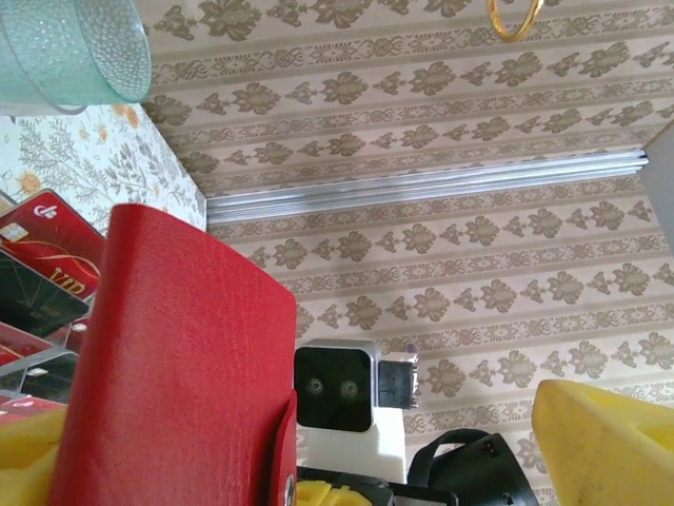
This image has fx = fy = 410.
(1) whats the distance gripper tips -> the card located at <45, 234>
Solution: Measured from the fingertips, the card located at <45, 234> is 8.1 in away.
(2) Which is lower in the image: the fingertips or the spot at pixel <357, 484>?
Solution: The spot at pixel <357, 484> is lower in the image.
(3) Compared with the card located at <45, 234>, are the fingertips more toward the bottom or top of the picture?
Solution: The fingertips are closer to the bottom edge than the card located at <45, 234>.
